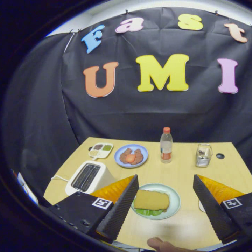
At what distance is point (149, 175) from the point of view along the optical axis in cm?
50.0

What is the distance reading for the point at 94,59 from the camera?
74.7cm

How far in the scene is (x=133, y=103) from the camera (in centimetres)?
82.3

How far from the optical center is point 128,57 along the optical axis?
0.677 metres

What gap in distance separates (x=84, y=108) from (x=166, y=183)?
87.4 centimetres

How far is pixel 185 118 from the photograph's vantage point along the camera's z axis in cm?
72.8

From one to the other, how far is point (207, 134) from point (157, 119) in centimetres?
43.4

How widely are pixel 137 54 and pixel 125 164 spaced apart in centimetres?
81.9

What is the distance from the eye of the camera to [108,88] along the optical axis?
824mm

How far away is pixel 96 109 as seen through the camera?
0.910 metres

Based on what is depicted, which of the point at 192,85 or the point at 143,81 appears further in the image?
the point at 143,81

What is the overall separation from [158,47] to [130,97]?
0.464 m

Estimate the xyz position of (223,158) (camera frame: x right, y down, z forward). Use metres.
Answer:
(0.547, 0.230, 0.445)

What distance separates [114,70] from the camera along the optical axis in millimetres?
753

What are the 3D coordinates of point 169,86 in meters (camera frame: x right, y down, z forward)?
(0.274, -0.307, 0.677)

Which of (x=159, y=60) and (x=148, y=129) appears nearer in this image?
(x=159, y=60)

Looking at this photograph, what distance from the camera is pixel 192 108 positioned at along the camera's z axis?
676mm

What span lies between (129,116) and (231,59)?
36.01 inches

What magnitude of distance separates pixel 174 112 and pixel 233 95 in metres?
0.486

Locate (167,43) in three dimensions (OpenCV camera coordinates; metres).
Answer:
(0.203, -0.649, 0.531)

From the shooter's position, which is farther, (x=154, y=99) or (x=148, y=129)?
(x=148, y=129)
